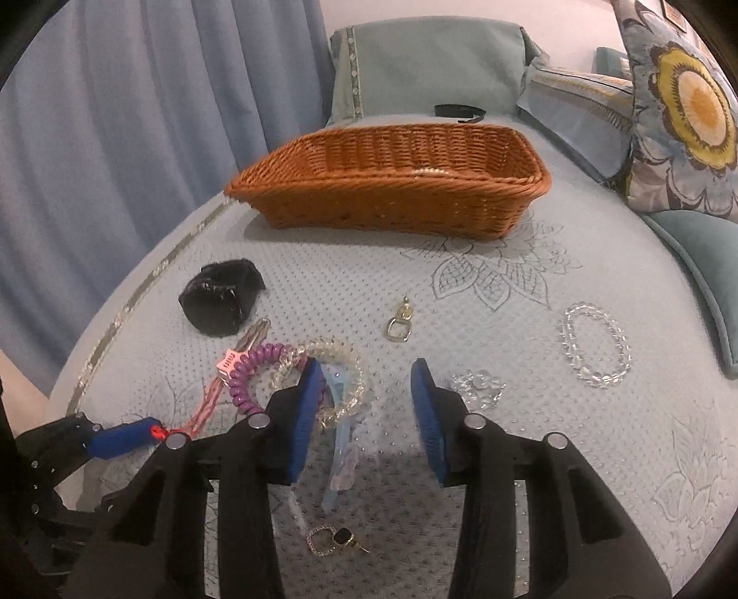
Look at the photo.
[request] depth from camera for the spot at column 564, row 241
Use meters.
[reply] About 0.206 m.
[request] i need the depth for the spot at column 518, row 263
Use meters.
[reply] About 0.192 m.
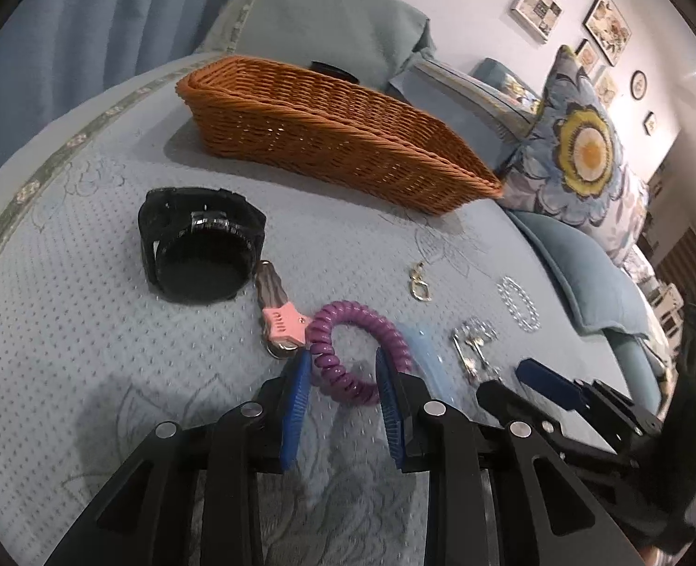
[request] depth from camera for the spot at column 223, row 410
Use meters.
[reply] About 0.097 m.
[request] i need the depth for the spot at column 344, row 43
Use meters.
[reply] About 0.790 m.
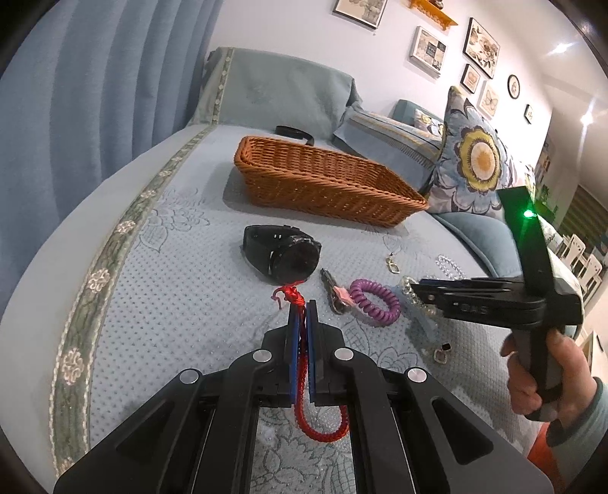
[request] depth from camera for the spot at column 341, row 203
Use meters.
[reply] About 0.305 m.
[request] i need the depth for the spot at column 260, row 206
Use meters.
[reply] About 0.303 m.
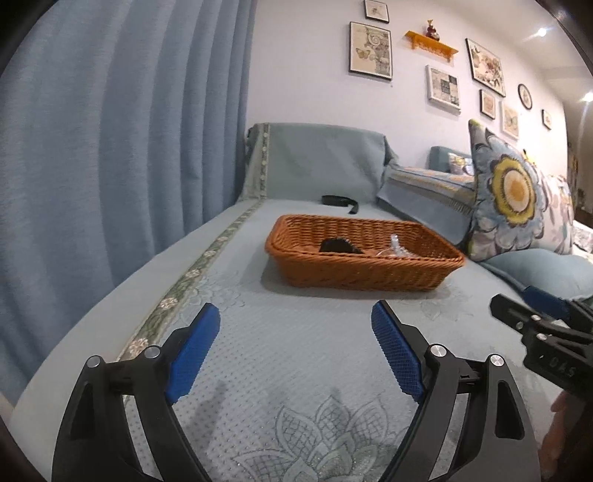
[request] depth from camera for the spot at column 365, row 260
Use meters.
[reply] About 0.259 m.
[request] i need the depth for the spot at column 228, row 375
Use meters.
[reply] About 0.165 m.
